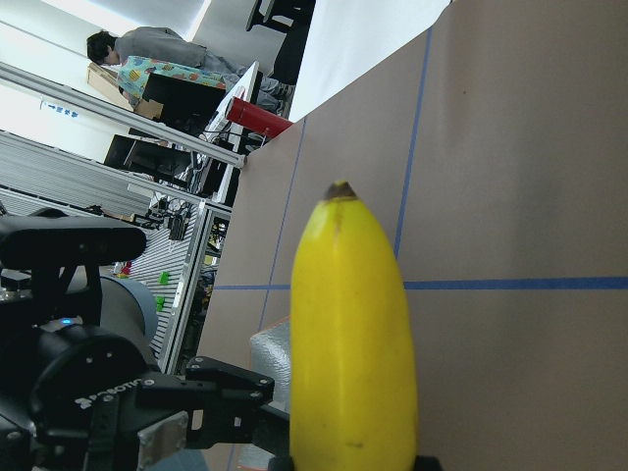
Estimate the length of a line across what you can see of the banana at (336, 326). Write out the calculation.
Real size: about 3.9 cm
Edge pixels: (290, 326), (409, 326)
Size in the image = 409 - 290 = 119 px
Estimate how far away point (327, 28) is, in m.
1.366
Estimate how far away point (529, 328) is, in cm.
40.4
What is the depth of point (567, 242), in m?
0.395
